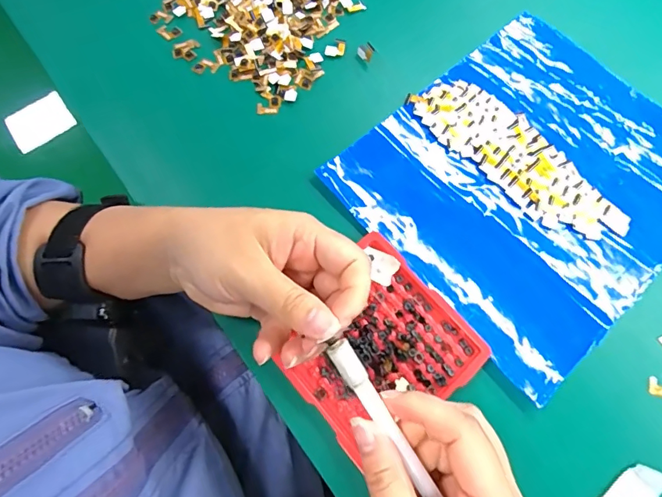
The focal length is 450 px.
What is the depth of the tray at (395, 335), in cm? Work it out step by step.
Opposite edges: (315, 408), (435, 291)
Physical span ≈ 10.0 cm
Span in the image = √((435 - 315)² + (408 - 291)²) = 168 px
Distance = focal length × physical span / span in the image = 450 × 10.0 / 168 = 26.8 cm
